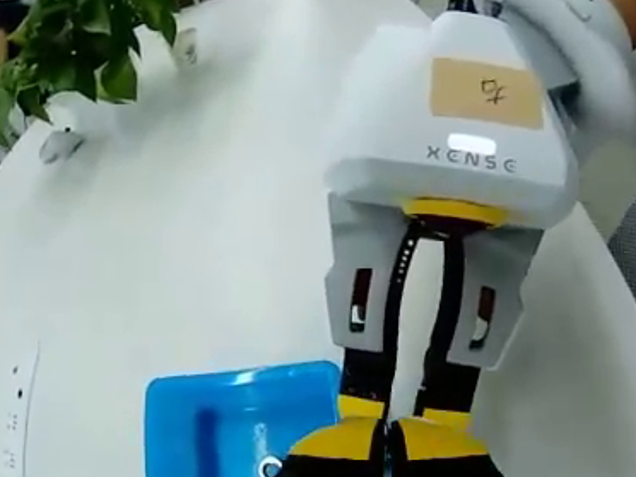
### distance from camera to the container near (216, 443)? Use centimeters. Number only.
20.8

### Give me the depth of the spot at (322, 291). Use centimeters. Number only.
27.3

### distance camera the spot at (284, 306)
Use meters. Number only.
0.270

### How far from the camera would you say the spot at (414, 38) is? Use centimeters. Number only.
7.1

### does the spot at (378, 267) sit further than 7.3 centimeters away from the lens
yes

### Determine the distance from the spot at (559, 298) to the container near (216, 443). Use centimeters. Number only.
27.2

